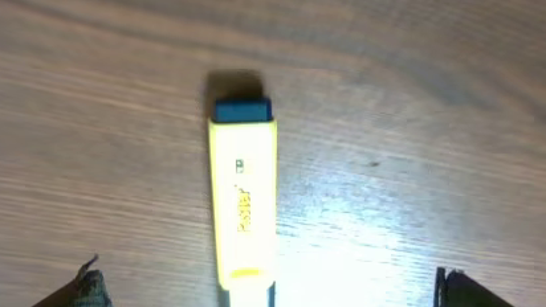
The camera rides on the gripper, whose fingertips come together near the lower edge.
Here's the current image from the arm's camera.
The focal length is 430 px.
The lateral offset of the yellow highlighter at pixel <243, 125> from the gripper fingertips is 1.2 cm left.
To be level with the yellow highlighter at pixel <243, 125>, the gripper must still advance 7.5 cm.
